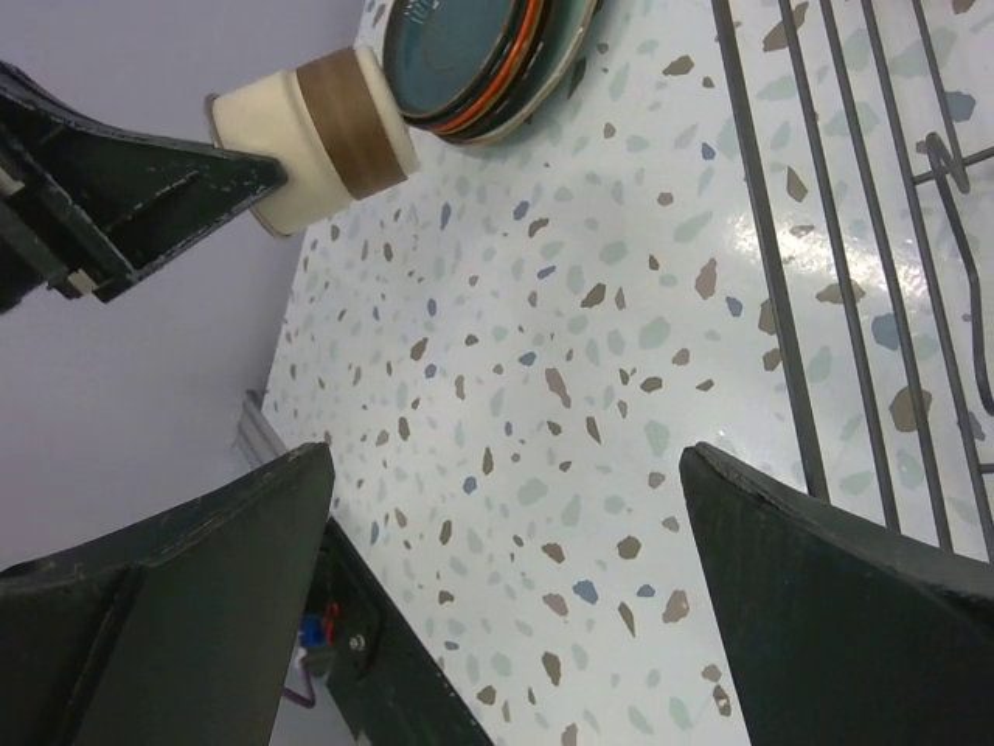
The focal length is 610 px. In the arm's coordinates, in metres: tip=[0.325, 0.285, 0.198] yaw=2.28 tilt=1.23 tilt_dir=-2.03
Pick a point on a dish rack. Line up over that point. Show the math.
Dish rack: at (951, 167)
Spot straight below the gripper: (810, 472)
Offset right in the image ≈ 0.067 m
Offset up in the image ≈ 0.118 m
Image right, in the arm's axes = (cos(yaw), sin(yaw)) = (cos(2.28), sin(2.28)) = (-0.651, 0.759)
Image up, in the arm's axes = (-sin(yaw), cos(yaw)) = (-0.759, -0.651)
Move = offset right × image right + offset up × image up = 0.067 × (-0.651, 0.759) + 0.118 × (-0.759, -0.651) = (-0.133, -0.026) m
Target = tip + move = (0.325, 0.285) + (-0.133, -0.026) = (0.192, 0.259) m
Distance to move = √((-0.133)² + (-0.026)²) = 0.136 m
Lined up before moving (within 0.02 m)? 0.136 ≥ 0.02, so no
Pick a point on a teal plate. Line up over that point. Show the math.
Teal plate: at (443, 45)
Spot straight below the gripper: (810, 472)
Offset right in the image ≈ -0.201 m
Offset up in the image ≈ 0.300 m
Image right, in the arm's axes = (cos(yaw), sin(yaw)) = (cos(2.28), sin(2.28)) = (-0.651, 0.759)
Image up, in the arm's axes = (-sin(yaw), cos(yaw)) = (-0.759, -0.651)
Move = offset right × image right + offset up × image up = -0.201 × (-0.651, 0.759) + 0.300 × (-0.759, -0.651) = (-0.097, -0.348) m
Target = tip + move = (0.325, 0.285) + (-0.097, -0.348) = (0.228, -0.063) m
Distance to move = √((-0.097)² + (-0.348)²) = 0.361 m
Lined up before moving (within 0.02 m)? 0.361 ≥ 0.02, so no
